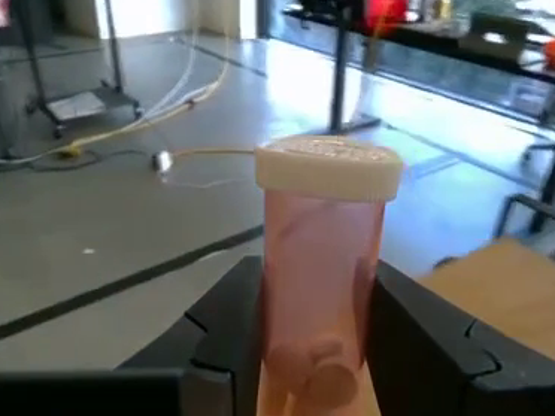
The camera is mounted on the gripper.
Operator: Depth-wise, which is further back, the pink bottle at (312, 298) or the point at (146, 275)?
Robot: I'd go with the point at (146, 275).
